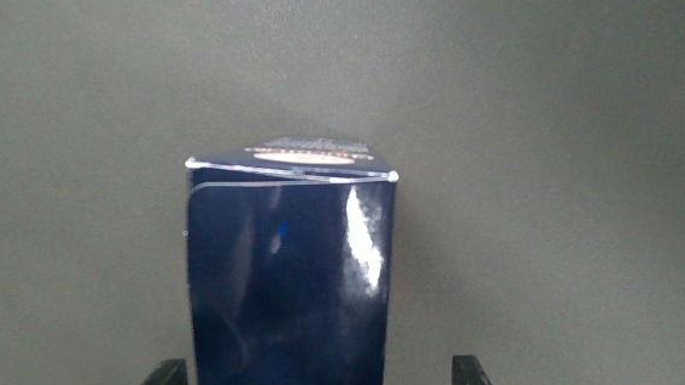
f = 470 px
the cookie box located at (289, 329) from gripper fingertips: 6 cm
